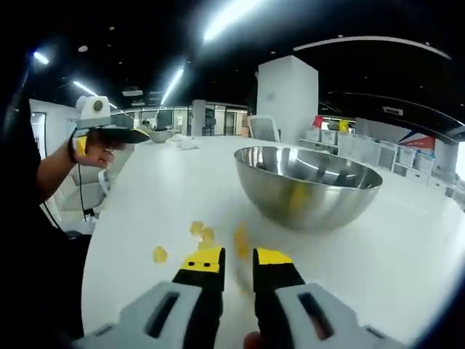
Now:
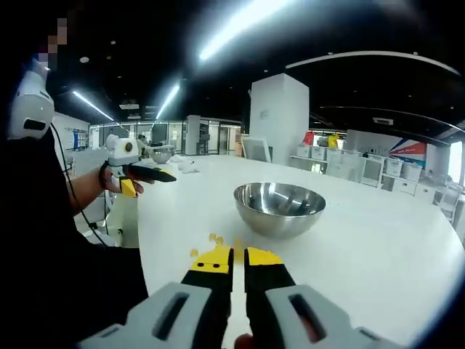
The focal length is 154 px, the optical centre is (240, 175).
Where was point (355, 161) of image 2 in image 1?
[368, 146]
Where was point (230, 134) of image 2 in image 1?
[237, 119]
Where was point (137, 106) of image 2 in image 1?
[141, 92]
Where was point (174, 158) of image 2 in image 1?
[174, 138]
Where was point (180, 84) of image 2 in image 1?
[184, 68]
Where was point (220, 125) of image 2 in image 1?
[226, 110]
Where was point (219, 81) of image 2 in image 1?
[225, 63]
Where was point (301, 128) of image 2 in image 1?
[310, 111]
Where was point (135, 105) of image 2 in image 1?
[138, 91]
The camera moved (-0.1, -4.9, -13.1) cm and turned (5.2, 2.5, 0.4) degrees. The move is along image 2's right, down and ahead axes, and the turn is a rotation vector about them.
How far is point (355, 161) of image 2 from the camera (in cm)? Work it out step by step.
Match in image 1: (368, 146)
Lens distortion: too large to triangulate
Estimated depth ≈ 180.0 cm
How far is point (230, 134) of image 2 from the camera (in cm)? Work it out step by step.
Match in image 1: (237, 119)
Lens distortion: small
With the camera's turn undone = (237, 119) rotated by (-5.2, -2.5, -0.4) degrees = (230, 134)
Disparity in x = 230 − 230 = 0 px, too small to triangulate
Estimated depth ≈ 622.5 cm
